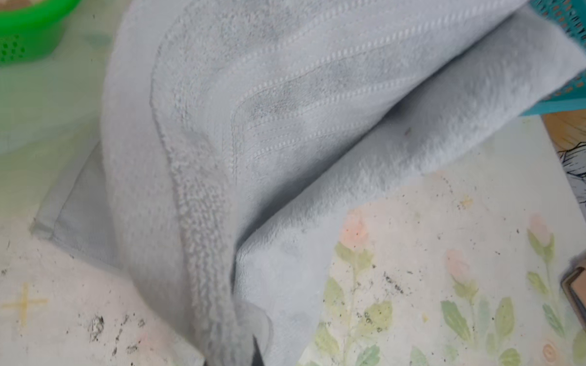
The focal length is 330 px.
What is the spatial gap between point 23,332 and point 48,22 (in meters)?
0.227

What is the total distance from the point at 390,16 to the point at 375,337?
34.3cm

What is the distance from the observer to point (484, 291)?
0.482 metres

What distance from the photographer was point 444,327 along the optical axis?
435mm

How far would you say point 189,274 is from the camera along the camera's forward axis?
0.079 m

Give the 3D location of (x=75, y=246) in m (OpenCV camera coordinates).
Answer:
(-0.192, 0.053, 0.261)

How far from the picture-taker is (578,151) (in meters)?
0.701

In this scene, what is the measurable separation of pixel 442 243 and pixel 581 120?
1.398 ft

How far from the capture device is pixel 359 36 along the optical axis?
0.123 metres

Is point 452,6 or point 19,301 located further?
point 19,301

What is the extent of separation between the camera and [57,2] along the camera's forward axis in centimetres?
21.4

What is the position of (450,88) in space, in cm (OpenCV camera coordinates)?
(5.5, -3.2, 13.0)

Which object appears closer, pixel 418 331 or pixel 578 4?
pixel 418 331

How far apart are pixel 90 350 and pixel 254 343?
0.814 feet

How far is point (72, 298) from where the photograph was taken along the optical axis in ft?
0.825

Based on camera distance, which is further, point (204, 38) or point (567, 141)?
point (567, 141)

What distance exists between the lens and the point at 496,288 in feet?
1.618
